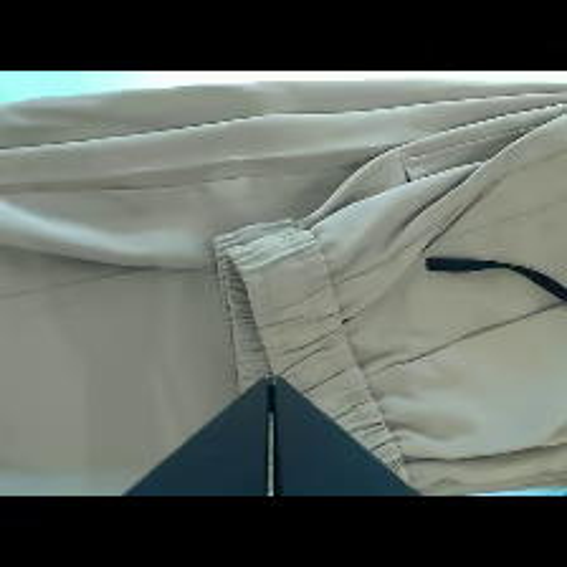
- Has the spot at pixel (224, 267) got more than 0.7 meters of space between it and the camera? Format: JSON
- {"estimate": false}
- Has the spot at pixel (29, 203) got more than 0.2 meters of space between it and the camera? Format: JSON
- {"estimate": true}
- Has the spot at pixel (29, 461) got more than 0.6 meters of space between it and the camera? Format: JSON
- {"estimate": false}
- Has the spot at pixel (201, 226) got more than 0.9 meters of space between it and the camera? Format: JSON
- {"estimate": false}
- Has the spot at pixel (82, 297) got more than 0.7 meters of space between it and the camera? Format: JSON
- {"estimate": false}
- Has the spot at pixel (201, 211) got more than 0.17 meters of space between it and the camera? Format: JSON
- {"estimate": true}
